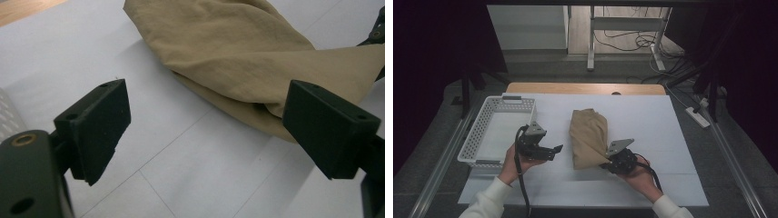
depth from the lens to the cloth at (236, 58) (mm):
172
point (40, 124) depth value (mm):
211
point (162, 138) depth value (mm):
210
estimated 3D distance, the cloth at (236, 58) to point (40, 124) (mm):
216
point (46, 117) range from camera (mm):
215
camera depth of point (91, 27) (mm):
292
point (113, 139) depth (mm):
87
